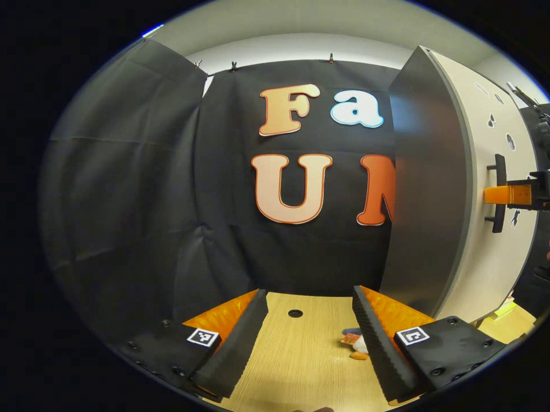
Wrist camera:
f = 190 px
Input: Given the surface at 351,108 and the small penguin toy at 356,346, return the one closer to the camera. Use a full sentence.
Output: Looking at the surface at 351,108 and the small penguin toy at 356,346, the camera sits closer to the small penguin toy at 356,346.
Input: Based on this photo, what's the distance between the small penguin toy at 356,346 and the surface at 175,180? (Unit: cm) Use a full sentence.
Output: Going straight from the small penguin toy at 356,346 to the surface at 175,180 covers 92.0 cm.
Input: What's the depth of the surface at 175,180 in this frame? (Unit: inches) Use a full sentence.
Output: The camera sees the surface at 175,180 at a depth of 27.2 in.
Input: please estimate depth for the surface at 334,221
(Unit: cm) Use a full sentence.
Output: From where the picture was taken, the surface at 334,221 is about 71.8 cm away.
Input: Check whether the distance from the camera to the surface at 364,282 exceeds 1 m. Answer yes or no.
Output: no
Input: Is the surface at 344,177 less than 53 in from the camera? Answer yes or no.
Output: yes
